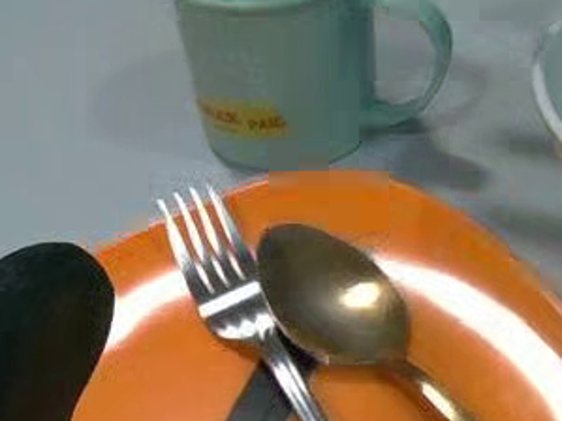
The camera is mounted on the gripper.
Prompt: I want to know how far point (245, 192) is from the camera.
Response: 28 cm

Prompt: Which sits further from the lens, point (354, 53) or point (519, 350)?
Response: point (354, 53)

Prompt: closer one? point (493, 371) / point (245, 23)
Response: point (493, 371)

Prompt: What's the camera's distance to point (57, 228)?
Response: 30 cm

